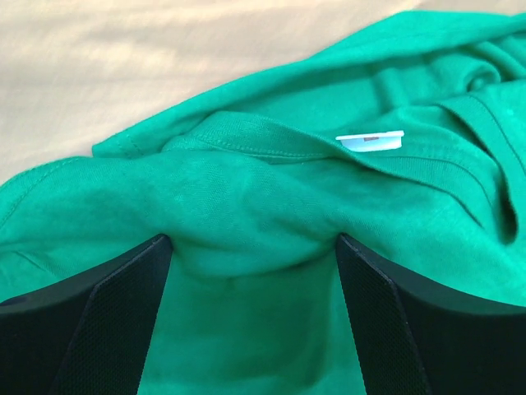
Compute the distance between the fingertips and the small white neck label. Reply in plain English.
Around 9.2 cm to the small white neck label.
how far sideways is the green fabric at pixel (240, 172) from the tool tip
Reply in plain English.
Roughly 0.5 cm left for the green fabric.
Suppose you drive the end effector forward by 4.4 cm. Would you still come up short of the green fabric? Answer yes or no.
no
